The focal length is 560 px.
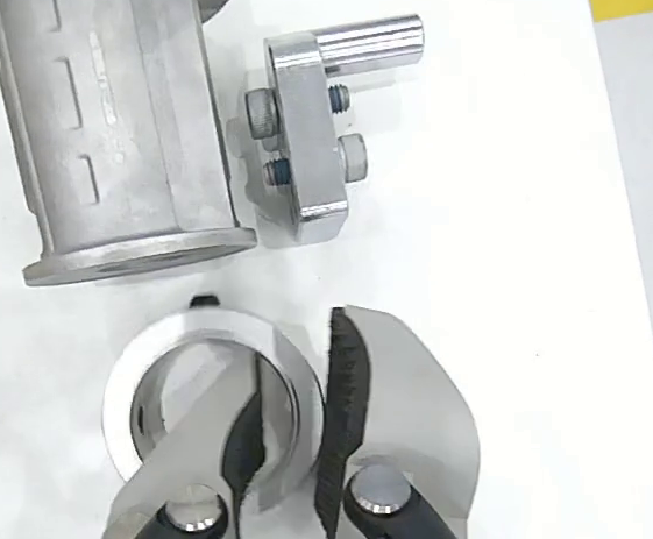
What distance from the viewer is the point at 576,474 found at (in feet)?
0.45

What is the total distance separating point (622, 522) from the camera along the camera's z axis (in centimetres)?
13.5

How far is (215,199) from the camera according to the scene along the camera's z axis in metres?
0.10

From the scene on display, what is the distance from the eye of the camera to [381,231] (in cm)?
13.9

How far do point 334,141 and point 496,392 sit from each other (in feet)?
0.23

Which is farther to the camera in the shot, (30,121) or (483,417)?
(483,417)

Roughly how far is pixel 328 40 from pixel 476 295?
66 millimetres

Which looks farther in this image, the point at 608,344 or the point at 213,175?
the point at 608,344

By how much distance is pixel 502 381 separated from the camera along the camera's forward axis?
0.14 m

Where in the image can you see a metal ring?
(122,396)

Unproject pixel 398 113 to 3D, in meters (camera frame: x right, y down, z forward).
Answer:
(0.016, -0.037, 0.143)

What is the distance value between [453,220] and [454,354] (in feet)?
0.11

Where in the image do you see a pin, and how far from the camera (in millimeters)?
[318,129], 117 millimeters

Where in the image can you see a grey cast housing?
(104, 105)

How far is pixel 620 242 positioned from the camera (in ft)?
0.47

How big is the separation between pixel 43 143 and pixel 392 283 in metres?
0.08

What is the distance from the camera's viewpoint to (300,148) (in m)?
0.12

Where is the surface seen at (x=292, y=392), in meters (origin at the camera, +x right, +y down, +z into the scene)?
(-0.009, 0.028, 0.125)

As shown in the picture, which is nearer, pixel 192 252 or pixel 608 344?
pixel 192 252

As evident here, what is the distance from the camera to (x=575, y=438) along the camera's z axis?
137 mm
